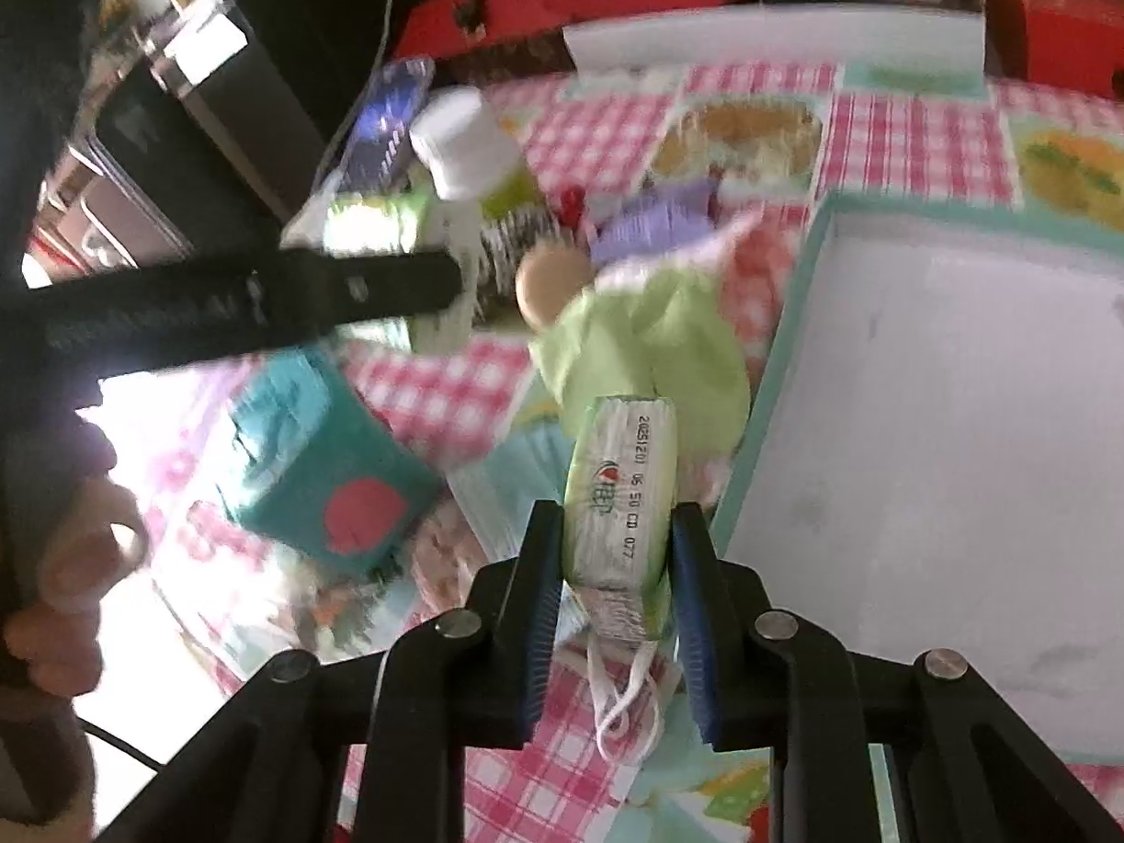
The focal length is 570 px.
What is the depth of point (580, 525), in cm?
11.5
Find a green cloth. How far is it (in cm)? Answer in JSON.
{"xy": [663, 340], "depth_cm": 21.4}
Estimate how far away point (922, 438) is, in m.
0.203
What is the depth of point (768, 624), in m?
0.075
